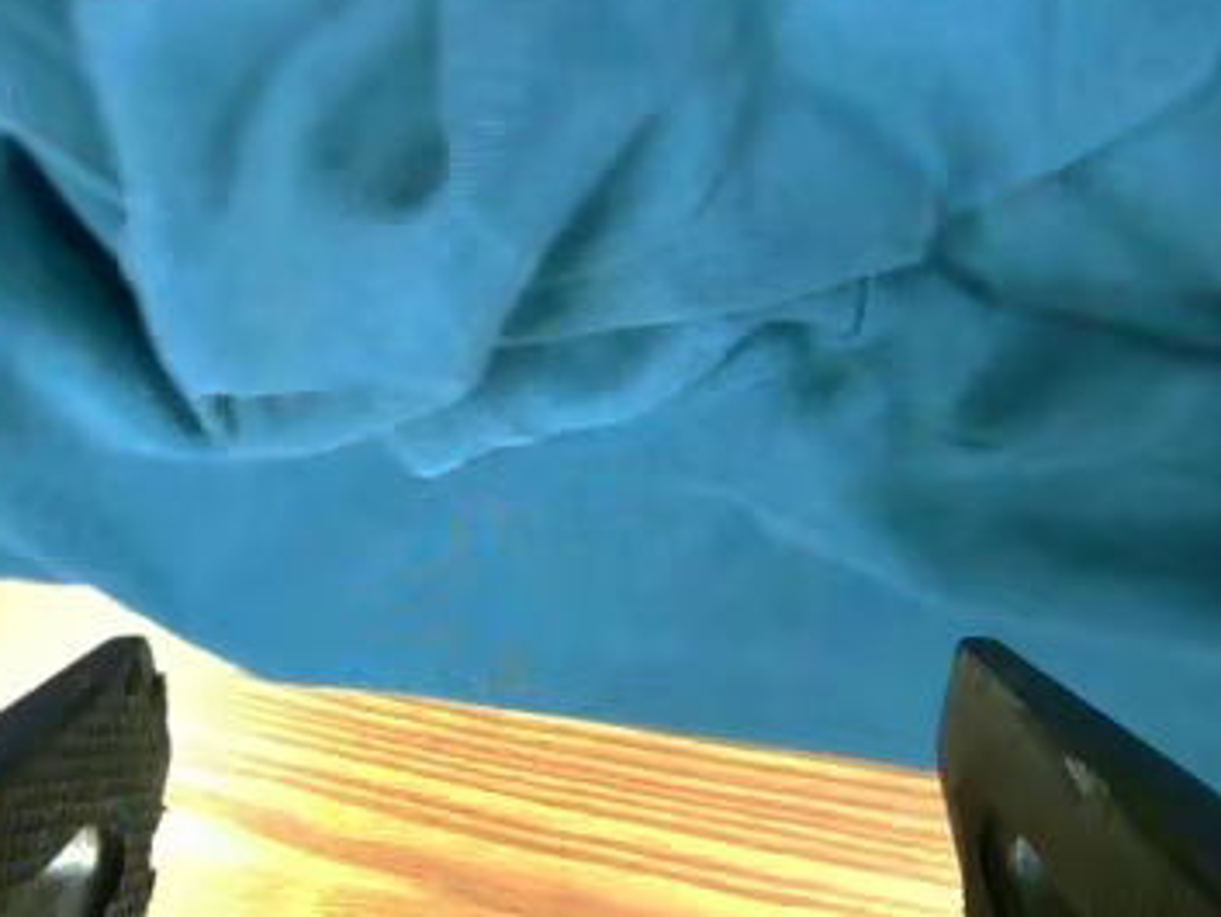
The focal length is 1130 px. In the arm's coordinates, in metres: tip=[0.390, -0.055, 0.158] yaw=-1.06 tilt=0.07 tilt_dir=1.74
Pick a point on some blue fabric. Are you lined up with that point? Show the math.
Blue fabric: at (735, 257)
Where the gripper would land: (603, 214)
Gap right in the picture ~ 0.025 m
Gap up in the picture ~ -0.012 m
Picture right, in the arm's axes = (cos(yaw), sin(yaw)) = (cos(-1.06), sin(-1.06)) = (0.489, -0.872)
Picture up, in the arm's axes = (-sin(yaw), cos(yaw)) = (0.872, 0.489)
Move = gap right * picture right + gap up * picture up = 0.025 * (0.489, -0.872) + (-0.012) * (0.872, 0.489) = (0.002, -0.028) m
Target = tip + move = (0.390, -0.055) + (0.002, -0.028) = (0.392, -0.083) m
Distance to move = sqrt(0.002**2 + (-0.028)**2) = 0.028 m
Lined up (within 0.02 m)? 0.028 >= 0.02, so no
